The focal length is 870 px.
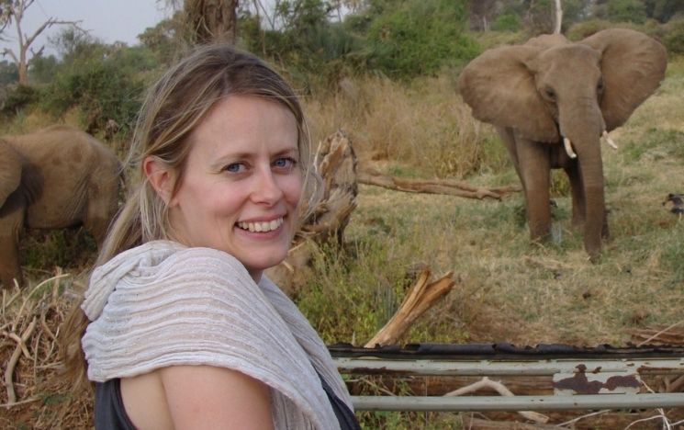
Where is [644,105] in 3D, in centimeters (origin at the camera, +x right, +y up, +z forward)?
(550, 200, 1588)

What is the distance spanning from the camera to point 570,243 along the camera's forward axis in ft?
23.5

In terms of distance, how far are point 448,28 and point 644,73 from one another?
13.7 m

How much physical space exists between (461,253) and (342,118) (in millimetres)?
6518

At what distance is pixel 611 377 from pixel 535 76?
5.29m

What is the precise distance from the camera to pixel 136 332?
1.21 m

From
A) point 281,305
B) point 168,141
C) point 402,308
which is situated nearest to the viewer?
point 168,141

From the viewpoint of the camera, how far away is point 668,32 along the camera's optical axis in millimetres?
26906

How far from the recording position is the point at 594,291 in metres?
6.00

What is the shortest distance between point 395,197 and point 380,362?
7.48 metres

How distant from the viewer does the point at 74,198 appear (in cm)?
804

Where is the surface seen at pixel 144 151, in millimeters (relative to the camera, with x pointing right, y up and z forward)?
(-329, 106, 1452)

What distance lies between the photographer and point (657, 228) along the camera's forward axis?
7.43m

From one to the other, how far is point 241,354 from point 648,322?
15.8ft

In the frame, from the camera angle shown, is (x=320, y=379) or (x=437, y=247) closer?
(x=320, y=379)

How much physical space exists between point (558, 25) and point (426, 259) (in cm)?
896

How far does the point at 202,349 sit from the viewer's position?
3.70 ft

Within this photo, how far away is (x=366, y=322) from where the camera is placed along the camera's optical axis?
4695mm

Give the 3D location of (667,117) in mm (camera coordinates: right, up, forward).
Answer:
(5177, 1553, 13852)

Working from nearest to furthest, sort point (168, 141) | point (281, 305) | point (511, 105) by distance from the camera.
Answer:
1. point (168, 141)
2. point (281, 305)
3. point (511, 105)

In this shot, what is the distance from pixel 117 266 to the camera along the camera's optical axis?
1350 millimetres

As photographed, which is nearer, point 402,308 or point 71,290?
point 71,290
